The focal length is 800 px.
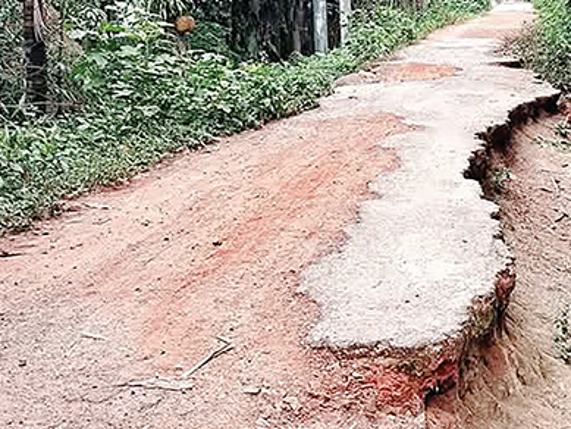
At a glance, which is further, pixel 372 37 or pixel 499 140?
pixel 372 37

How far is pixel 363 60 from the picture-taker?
9467 mm

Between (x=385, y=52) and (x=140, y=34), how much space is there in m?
4.39

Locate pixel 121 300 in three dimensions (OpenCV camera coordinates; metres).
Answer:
(-0.62, 0.33, 3.09)

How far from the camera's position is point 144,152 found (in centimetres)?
550

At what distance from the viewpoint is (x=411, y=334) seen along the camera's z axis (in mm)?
2574

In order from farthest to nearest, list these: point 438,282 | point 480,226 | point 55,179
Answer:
point 55,179 > point 480,226 > point 438,282

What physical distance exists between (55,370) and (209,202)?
186 cm

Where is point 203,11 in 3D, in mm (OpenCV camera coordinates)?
(-1185, -2941, 11727)

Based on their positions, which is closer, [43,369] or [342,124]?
[43,369]

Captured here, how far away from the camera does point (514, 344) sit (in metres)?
3.26

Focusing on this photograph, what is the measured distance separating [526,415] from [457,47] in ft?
28.7

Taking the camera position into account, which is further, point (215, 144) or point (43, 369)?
point (215, 144)

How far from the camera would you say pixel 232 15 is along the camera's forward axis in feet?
38.7

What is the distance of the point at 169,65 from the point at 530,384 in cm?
424

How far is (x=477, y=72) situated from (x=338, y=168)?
14.2 ft

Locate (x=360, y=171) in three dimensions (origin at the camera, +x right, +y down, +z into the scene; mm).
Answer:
(428, -248, 4583)

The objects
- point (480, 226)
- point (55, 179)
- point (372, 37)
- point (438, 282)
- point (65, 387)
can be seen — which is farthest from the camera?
point (372, 37)

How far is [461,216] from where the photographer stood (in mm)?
3726

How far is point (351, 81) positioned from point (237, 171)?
3.60 m

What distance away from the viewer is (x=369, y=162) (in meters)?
4.77

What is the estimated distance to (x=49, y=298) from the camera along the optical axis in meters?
3.19

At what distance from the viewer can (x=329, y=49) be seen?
11675mm
